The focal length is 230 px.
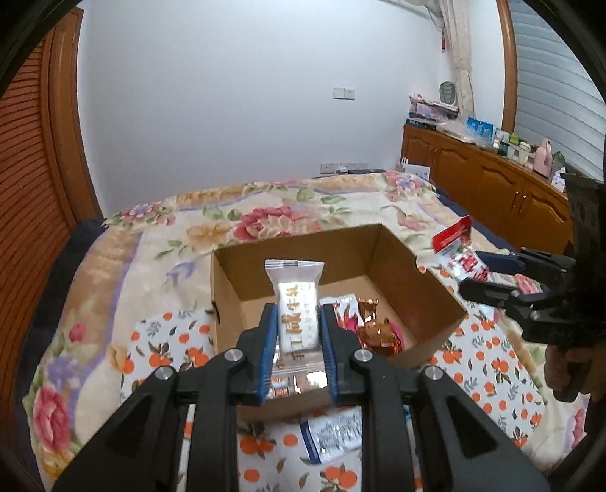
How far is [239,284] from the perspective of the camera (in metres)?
0.40

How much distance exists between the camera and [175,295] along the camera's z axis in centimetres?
45.5

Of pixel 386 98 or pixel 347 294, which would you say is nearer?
pixel 347 294

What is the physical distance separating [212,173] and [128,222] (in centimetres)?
98.5

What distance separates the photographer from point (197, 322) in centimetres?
37.9

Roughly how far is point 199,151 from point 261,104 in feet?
1.76

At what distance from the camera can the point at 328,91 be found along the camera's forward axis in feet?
4.57

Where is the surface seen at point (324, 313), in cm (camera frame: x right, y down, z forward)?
(1.1, 3.0, 11.0)

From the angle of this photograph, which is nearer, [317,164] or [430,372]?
[430,372]

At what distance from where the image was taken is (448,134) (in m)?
1.27

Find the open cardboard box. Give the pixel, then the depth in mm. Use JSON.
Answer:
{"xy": [436, 299], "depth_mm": 302}

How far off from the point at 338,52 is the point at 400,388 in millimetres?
1894

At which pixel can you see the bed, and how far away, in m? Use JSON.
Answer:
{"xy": [125, 273], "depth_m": 0.466}

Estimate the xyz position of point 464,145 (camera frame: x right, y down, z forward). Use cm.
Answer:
(108.4, -70.7, 114.5)

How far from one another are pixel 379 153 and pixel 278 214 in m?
1.47

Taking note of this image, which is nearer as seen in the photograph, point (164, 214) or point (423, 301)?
point (423, 301)

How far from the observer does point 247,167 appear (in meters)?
1.59

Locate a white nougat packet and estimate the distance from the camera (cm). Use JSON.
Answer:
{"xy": [296, 303], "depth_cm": 11.8}

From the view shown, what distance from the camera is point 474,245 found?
63.1cm

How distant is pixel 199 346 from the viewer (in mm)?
339
